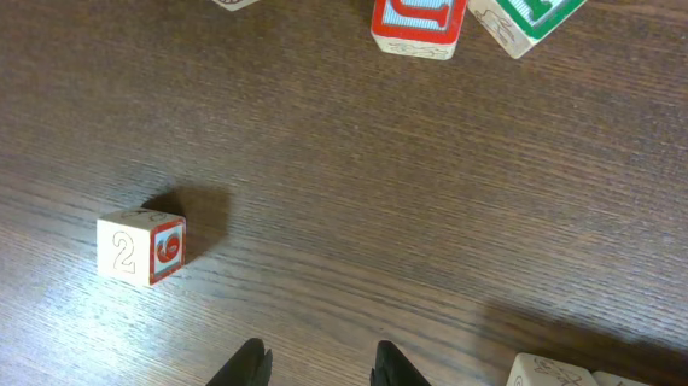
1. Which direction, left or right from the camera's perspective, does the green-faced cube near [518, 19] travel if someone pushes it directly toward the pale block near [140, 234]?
left
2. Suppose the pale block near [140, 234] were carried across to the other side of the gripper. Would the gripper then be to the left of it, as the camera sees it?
yes
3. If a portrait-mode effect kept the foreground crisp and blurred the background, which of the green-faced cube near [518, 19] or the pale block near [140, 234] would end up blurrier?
the pale block
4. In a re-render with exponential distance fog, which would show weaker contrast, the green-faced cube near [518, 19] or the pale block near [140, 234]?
the pale block
